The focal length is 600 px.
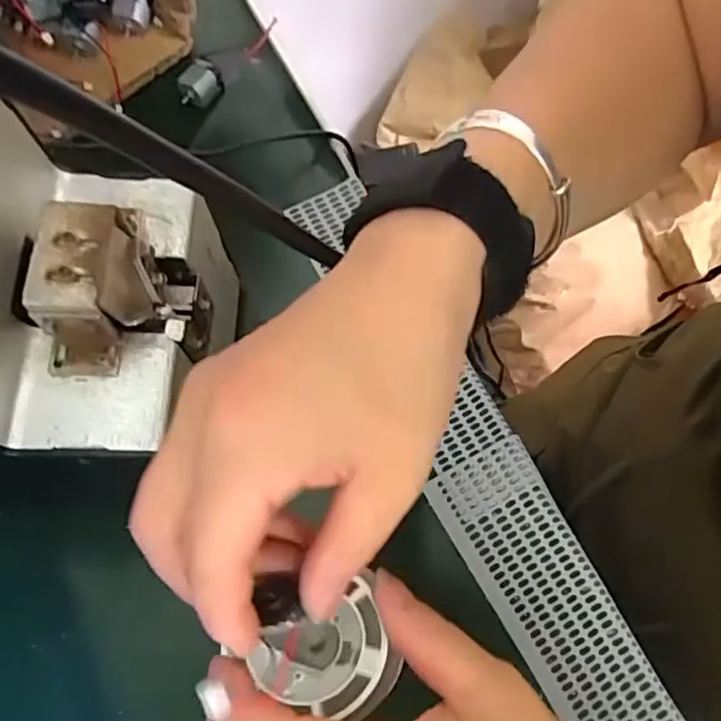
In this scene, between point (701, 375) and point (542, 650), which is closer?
point (542, 650)

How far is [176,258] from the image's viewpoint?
0.266 metres

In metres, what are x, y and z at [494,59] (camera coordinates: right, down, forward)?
(0.200, -0.410, 0.923)

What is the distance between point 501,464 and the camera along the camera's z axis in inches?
11.44

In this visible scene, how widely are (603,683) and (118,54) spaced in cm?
46.4

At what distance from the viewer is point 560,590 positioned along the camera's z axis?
0.262 metres

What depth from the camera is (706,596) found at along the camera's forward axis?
0.318 metres

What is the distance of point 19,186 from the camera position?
28.0 cm

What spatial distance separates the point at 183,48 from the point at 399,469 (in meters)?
0.359

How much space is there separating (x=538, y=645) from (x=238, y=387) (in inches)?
7.71

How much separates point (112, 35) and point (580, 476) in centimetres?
41.8

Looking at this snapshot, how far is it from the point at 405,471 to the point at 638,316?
0.893m

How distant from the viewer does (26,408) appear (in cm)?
23.9

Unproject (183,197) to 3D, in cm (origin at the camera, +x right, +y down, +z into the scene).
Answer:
(-7.0, -6.3, 27.9)

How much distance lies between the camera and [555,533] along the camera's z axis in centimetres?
27.3

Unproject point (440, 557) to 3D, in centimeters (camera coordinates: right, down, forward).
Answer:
(4.0, 9.7, 27.6)

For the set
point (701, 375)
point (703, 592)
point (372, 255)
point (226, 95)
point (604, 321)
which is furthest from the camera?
point (604, 321)

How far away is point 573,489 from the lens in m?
0.427

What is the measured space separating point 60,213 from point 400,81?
0.713 meters

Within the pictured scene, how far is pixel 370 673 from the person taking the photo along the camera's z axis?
18.1 cm

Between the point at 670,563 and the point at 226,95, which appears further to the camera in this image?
the point at 226,95

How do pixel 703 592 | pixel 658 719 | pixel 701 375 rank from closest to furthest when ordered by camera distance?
1. pixel 658 719
2. pixel 703 592
3. pixel 701 375

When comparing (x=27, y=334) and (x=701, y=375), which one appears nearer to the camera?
(x=27, y=334)
